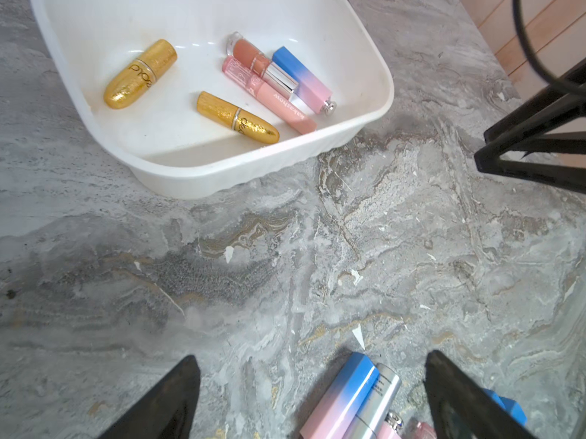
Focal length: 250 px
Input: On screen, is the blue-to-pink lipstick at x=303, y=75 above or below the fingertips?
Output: above
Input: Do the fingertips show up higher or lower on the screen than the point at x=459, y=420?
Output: higher
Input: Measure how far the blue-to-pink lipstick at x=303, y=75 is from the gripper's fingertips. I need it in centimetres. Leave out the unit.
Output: 25.1
